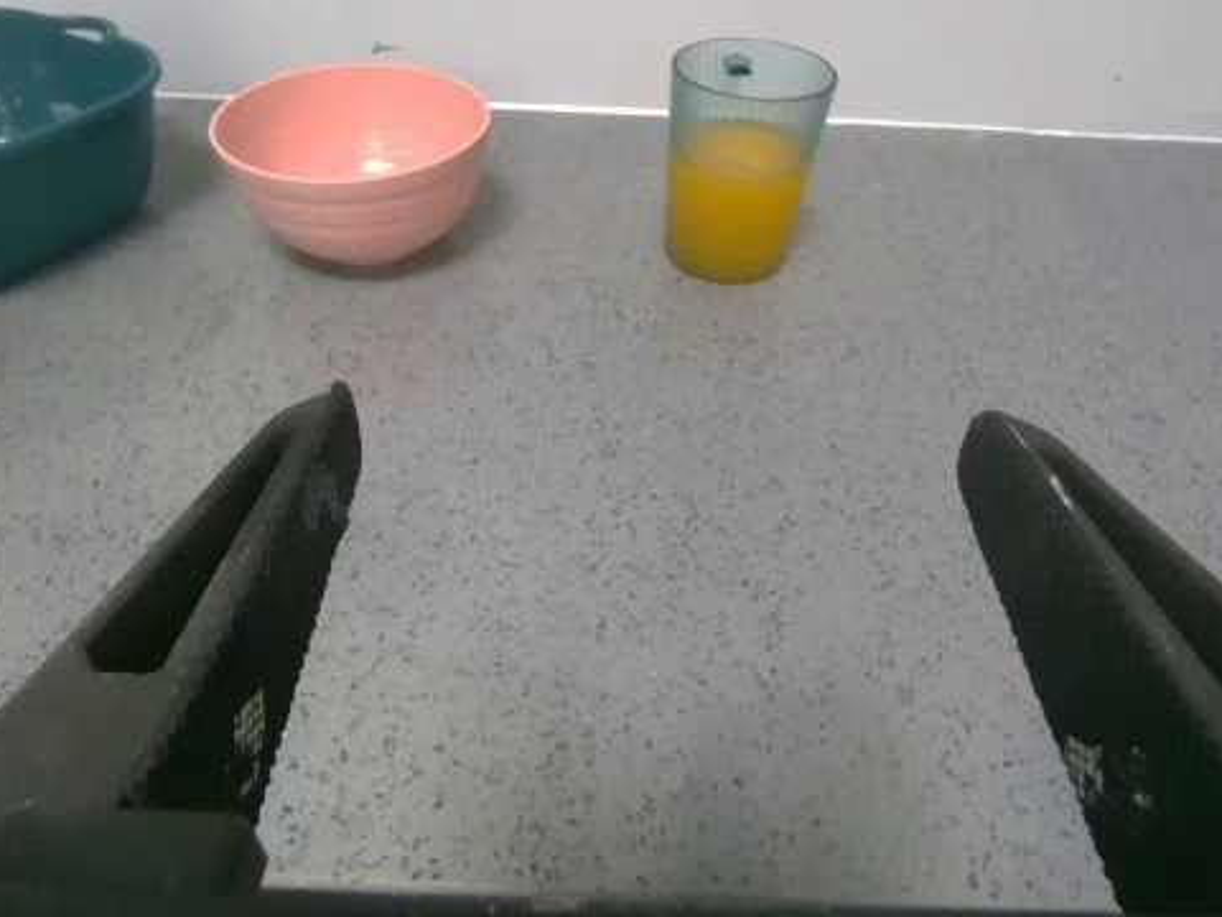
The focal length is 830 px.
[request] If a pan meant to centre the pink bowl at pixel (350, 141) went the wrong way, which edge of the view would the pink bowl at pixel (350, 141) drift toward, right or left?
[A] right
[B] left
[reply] [B] left
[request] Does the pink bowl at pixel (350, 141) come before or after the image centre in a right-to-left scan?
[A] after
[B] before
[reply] [A] after
